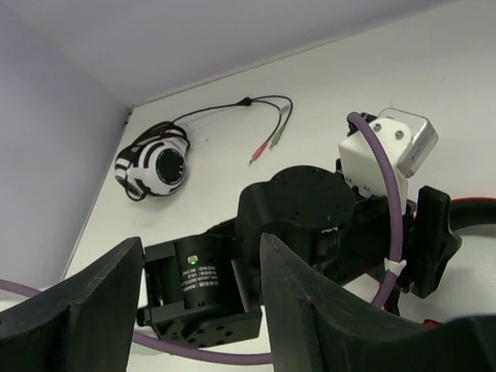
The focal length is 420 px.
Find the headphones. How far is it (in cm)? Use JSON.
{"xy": [149, 168], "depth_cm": 71.4}
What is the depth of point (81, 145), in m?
1.00
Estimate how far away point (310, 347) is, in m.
0.07
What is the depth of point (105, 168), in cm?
104.7
